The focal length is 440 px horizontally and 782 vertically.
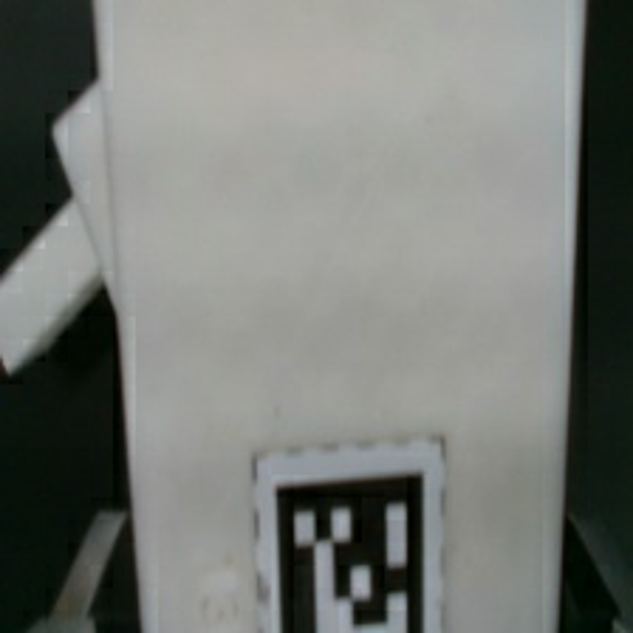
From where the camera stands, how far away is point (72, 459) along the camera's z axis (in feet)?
0.790

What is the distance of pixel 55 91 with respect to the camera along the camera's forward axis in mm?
223

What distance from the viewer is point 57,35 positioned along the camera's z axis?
0.725 ft

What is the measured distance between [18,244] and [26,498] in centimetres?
7.8

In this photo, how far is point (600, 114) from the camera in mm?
224

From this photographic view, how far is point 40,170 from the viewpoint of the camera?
227mm

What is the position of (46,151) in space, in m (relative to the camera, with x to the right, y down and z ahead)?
(-0.139, -0.046, 0.226)

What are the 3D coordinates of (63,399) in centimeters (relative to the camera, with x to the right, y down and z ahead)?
(-13.7, 2.6, 23.8)

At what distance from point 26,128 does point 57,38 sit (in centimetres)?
3.1

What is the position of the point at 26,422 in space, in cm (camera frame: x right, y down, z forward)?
(-15.7, 3.3, 23.9)

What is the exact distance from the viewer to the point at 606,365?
0.235 metres

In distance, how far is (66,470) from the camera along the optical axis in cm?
24.1

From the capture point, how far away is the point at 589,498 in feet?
0.792

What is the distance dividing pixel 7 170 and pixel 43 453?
0.085 metres

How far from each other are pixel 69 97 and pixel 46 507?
0.406 ft

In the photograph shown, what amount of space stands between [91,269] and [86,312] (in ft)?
0.119

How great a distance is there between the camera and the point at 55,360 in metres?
0.236

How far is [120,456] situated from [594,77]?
269 mm
